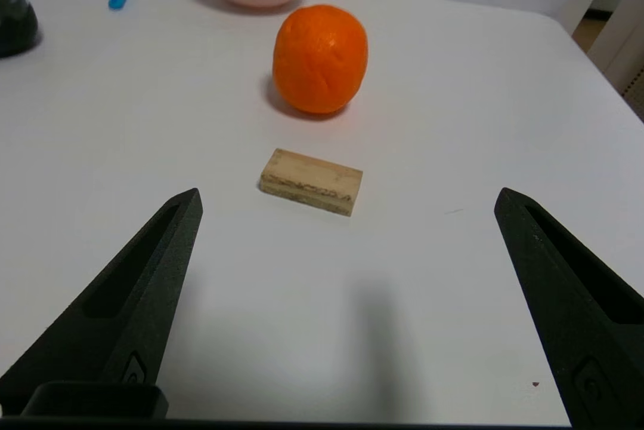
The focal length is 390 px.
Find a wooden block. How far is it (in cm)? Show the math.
Location: (312, 181)
Edges: (264, 168), (357, 194)
Size in the image = sqrt((357 - 264)^2 + (194 - 168)^2) = 97 px
Actual size: about 6.3 cm
Depth = focal length * actual size / size in the image = 390 * 6.3 / 97 = 25.3 cm
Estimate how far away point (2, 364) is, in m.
0.172
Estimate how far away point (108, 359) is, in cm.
6.5
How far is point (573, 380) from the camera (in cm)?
7.9
